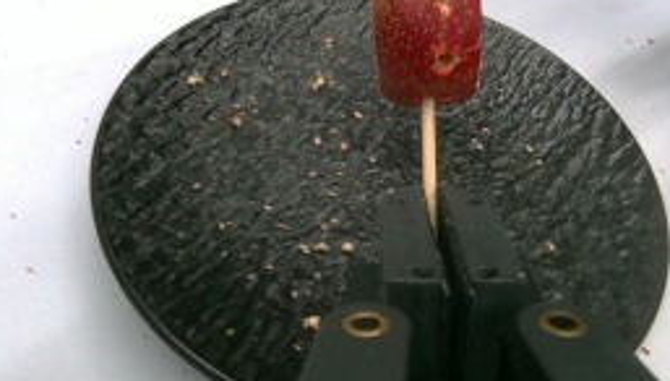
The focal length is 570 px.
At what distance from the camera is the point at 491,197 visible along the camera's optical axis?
21.7cm

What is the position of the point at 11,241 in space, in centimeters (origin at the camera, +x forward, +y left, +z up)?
(19.3, 10.7, -1.7)

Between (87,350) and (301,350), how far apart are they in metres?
0.065

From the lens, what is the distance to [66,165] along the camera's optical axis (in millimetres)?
215

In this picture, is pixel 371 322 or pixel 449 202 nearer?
pixel 371 322

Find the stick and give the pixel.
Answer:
[426,150]

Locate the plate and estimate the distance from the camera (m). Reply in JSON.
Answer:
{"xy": [215, 186], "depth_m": 0.201}

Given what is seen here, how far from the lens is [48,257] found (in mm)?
191

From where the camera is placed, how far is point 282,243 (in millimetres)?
191

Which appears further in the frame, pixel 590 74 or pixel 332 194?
pixel 590 74

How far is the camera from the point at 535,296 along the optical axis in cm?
7.8

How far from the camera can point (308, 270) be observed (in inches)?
7.29

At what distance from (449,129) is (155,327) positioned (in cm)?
14.3

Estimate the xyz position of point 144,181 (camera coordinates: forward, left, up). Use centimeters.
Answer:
(19.1, 6.3, 0.3)

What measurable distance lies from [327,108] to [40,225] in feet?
0.375

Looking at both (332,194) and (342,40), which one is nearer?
(332,194)

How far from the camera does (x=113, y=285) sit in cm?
18.7

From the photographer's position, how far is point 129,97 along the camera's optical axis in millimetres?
210

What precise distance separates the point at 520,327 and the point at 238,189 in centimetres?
14.6
